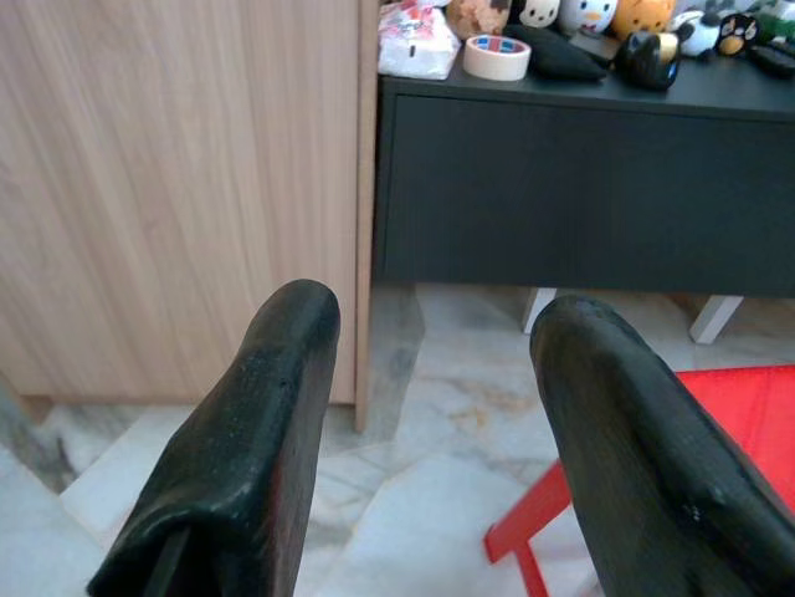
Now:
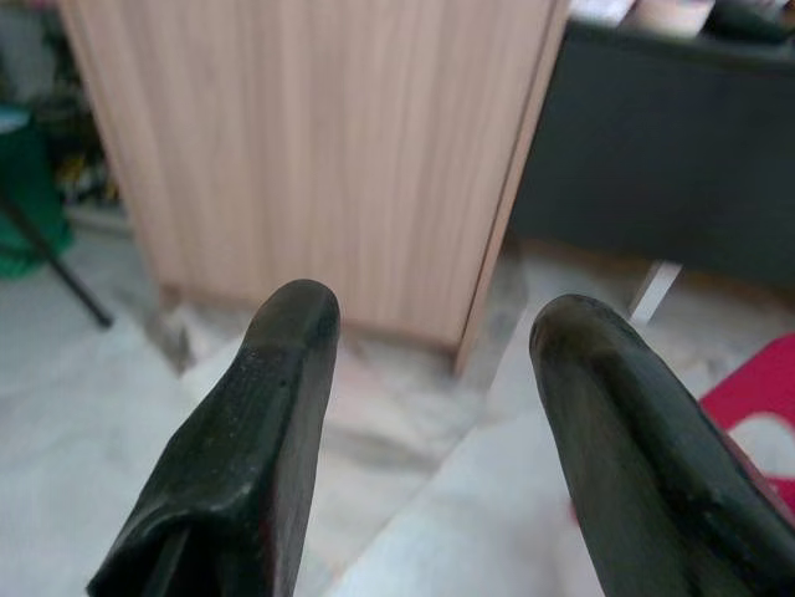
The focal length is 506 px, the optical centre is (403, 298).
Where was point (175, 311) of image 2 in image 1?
[48, 419]
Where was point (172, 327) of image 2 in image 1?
[45, 438]
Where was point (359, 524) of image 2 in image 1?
out of view
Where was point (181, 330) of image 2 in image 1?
[57, 438]
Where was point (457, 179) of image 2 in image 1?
[311, 259]
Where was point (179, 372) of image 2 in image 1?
[57, 489]
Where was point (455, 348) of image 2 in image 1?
[352, 405]
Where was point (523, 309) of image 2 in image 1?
[420, 341]
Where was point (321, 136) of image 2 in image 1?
[156, 237]
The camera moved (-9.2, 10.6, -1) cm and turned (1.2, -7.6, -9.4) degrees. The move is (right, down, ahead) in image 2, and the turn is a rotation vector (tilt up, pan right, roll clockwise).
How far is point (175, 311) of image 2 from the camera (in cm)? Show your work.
Same point in image 1: (48, 419)
Lens distortion: small
Without the rotation = (48, 419) rotated by (-1.2, 7.6, 9.4) degrees = (125, 370)
Parallax in y = 370 − 311 = 59 px
Pixels from centre = 370 − 298 = 72 px
Depth = (focal length × move down − pixels from centre × move ahead) ÷ parallax = (506 × 10.6 − 72 × (-1)) ÷ 59 = (5363.6 − (-72)) ÷ 59 = 5435.6 ÷ 59 = 92.1 cm
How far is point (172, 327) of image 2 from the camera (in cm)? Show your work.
Same point in image 1: (45, 438)
Lens distortion: small
Without the rotation = (45, 438) rotated by (-1.2, 7.6, 9.4) degrees = (119, 387)
Parallax in y = 387 − 327 = 60 px
Pixels from centre = 387 − 298 = 89 px
Depth = (focal length × move down − pixels from centre × move ahead) ÷ parallax = (506 × 10.6 − 89 × (-1)) ÷ 60 = (5363.6 − (-89)) ÷ 60 = 5452.6 ÷ 60 = 90.9 cm
